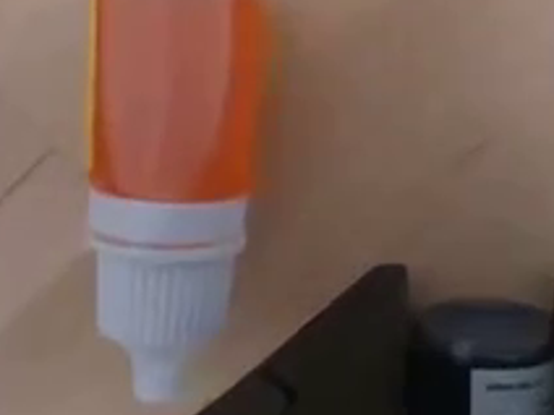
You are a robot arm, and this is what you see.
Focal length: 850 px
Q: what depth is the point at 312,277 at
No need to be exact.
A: 10 cm.
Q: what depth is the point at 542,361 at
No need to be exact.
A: 9 cm.
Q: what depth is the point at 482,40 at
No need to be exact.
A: 9 cm.
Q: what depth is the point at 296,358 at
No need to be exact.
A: 8 cm.
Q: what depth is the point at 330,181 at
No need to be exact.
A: 10 cm.
